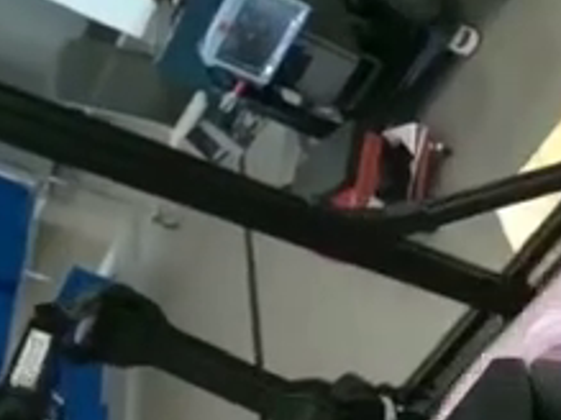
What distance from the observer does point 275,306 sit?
350.1cm

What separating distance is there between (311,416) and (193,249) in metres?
3.730

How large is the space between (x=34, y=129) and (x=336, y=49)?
7.429ft

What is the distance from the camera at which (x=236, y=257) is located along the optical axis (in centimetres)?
407.4

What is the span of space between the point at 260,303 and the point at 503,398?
11.858ft

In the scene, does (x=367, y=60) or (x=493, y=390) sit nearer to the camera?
(x=493, y=390)

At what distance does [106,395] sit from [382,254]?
12.164ft

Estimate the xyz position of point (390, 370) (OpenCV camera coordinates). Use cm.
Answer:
(34.6, 50.0, 255.4)

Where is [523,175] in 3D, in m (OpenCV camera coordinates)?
(0.231, -0.033, 0.764)

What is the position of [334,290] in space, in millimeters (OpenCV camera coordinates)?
(207, 300, 3082)

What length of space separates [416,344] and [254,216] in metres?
1.835

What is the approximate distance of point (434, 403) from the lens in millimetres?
968

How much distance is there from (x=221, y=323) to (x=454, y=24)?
1.866 metres

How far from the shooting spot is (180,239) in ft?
16.114

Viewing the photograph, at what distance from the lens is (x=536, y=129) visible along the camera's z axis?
2238 millimetres

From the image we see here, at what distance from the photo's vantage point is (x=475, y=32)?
2.719 m

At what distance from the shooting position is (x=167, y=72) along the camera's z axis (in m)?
2.715

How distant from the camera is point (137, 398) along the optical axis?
4.433 metres

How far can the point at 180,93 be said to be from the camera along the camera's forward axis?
10.282 feet
